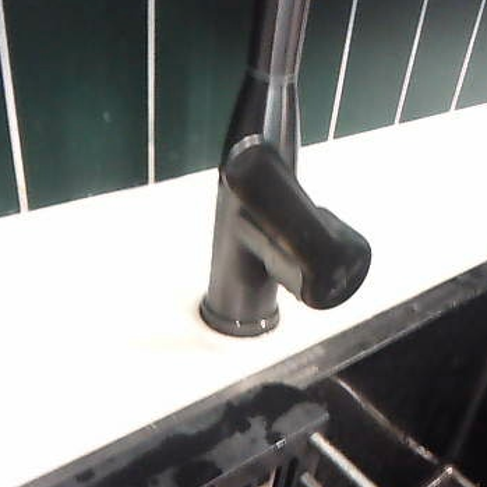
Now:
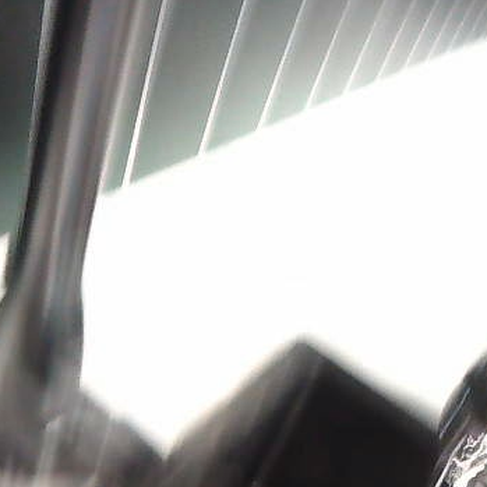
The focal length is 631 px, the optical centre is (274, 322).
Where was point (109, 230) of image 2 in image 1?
[313, 181]
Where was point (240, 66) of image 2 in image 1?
[429, 45]
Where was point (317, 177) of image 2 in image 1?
out of view
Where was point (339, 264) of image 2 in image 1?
out of view
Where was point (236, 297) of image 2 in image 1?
[425, 246]
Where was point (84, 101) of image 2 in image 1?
out of view
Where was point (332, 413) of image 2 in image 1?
out of view
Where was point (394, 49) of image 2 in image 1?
out of view
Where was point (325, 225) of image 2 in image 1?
out of view
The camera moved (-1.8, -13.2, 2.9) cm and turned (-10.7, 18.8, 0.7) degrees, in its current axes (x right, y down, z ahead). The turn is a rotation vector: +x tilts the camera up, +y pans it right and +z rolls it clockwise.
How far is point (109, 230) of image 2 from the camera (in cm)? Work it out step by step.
In image 1: (313, 181)
Lens distortion: small
Corrected for the turn = (313, 181) rotated by (10.7, -18.8, -0.7) degrees = (94, 42)
Disparity in y = 42 - 230 = -188 px
Pixels from centre = 42 - 322 = -280 px
Depth = (focal length · move down - pixels from centre · move ahead) / disparity = (631 · (-13.2) - (-280) · 2.9) / (-188) = (-8329.2 - (-812)) / (-188) = -7517.2 / (-188) = 40.0 cm
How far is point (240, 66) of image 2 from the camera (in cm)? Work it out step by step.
In image 1: (429, 45)
Lens distortion: small
Corrected for the turn = (429, 45) rotated by (10.7, -18.8, -0.7) degrees = (219, -101)
Disparity in y = -101 - 66 = -167 px
Pixels from centre = -101 - 322 = -423 px
Depth = (focal length · move down - pixels from centre · move ahead) / disparity = (631 · (-13.2) - (-423) · 2.9) / (-167) = (-8329.2 - (-1226.7)) / (-167) = -7102.5 / (-167) = 42.5 cm
